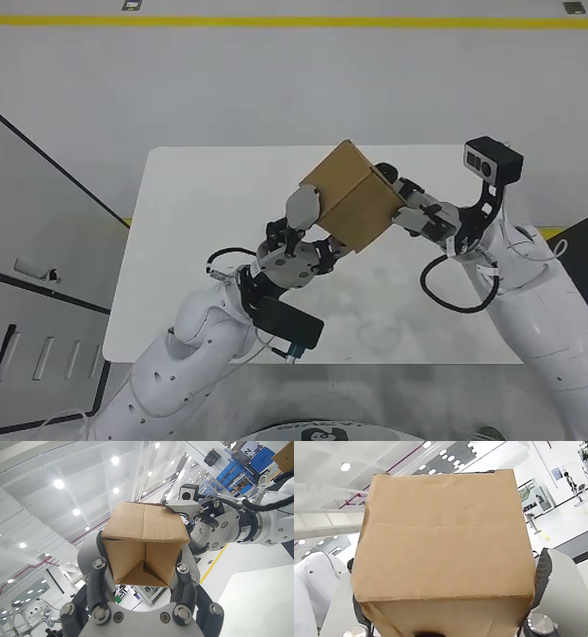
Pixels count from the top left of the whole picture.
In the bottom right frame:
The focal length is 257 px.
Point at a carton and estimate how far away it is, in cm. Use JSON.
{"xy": [444, 549], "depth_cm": 10.8}
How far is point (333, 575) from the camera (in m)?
0.483
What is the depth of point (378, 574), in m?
0.102
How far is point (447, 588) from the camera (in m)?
0.100
